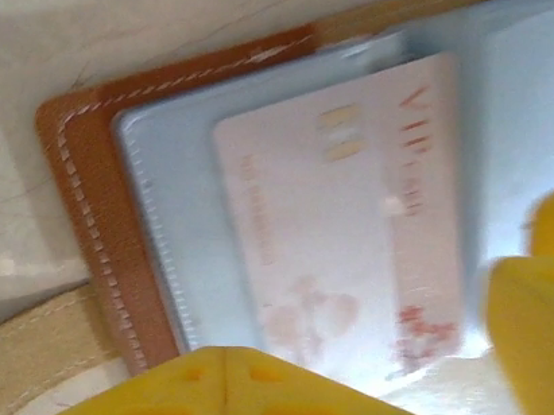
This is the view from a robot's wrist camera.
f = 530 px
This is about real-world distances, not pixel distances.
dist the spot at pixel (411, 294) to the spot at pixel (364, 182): 3.7 centimeters
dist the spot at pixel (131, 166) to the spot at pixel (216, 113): 1.9 centimeters
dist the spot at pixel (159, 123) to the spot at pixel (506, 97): 7.9 centimeters
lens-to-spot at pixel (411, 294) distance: 13.9 centimeters
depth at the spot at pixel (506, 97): 12.3 centimeters
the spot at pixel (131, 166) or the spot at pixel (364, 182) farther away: The spot at pixel (364, 182)
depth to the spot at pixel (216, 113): 10.1 centimeters
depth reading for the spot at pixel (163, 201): 10.3 centimeters
